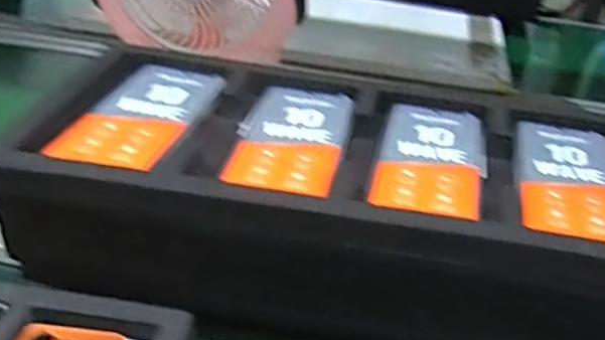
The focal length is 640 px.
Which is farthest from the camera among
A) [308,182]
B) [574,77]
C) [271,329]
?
[574,77]

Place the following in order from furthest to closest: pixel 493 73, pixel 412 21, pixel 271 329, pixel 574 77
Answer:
1. pixel 574 77
2. pixel 412 21
3. pixel 493 73
4. pixel 271 329

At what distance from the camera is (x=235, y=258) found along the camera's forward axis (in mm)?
470

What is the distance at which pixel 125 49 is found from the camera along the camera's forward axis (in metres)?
0.604

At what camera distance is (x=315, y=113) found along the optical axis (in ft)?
1.795

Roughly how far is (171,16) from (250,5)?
105 mm

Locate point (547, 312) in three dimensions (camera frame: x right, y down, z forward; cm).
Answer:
(17.2, 10.0, 43.4)

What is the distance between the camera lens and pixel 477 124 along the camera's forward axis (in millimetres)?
548

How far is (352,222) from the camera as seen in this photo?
0.419 meters

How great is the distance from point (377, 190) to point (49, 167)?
22.3 cm

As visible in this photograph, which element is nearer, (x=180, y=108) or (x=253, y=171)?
(x=253, y=171)

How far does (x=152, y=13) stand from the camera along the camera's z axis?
0.867m

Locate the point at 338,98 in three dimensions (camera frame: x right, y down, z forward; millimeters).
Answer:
(33, -63, 572)

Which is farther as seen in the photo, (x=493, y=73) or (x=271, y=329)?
(x=493, y=73)

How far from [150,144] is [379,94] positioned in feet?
0.649

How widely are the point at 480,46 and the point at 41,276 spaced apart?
792mm

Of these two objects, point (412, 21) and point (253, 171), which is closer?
point (253, 171)

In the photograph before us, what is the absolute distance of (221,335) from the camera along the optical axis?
0.512 meters

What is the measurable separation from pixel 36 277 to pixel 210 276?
133mm

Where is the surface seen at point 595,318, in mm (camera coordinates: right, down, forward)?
(206, 104, 430)

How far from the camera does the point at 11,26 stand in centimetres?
106.5

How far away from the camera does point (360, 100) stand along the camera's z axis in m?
0.552

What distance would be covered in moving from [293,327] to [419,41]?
670 millimetres
